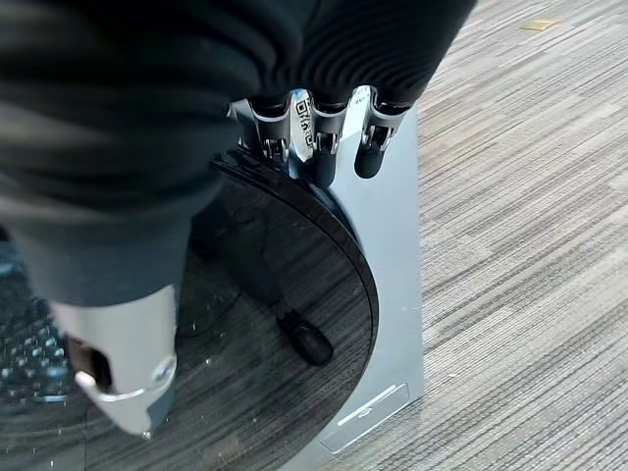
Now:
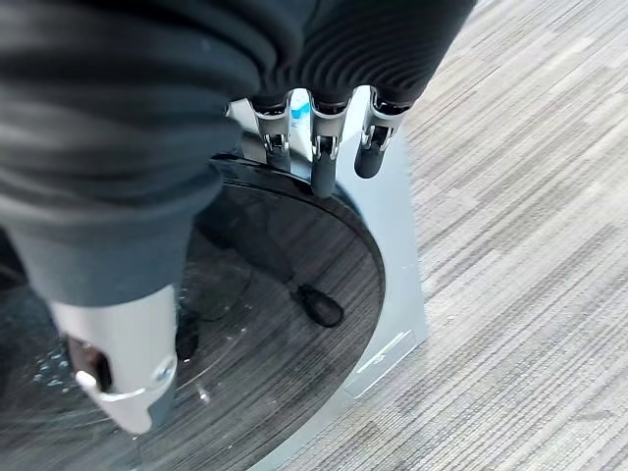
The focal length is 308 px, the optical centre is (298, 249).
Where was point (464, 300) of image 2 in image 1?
[468, 358]
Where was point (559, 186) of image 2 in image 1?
[580, 248]
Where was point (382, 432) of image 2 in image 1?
out of view
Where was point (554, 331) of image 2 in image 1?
[568, 408]
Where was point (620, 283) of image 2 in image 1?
out of view
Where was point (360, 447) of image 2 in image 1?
out of view
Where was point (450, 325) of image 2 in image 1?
[450, 384]
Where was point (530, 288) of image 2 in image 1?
[543, 355]
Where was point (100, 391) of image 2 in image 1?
on the gripper
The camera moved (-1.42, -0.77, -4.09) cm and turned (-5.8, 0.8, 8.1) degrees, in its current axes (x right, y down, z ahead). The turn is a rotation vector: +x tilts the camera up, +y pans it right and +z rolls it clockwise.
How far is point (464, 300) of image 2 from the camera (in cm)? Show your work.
Same point in image 1: (468, 358)
Lens distortion: small
Corrected for the turn = (468, 358) rotated by (5.8, -0.8, -8.1) degrees = (469, 300)
Disparity in x = 469 − 464 = 5 px, too small to triangulate
Depth by eye ≈ 53.6 cm
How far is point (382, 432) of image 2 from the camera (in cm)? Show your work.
Same point in image 1: out of view, so can't triangulate
Depth by eye ≈ 48.6 cm
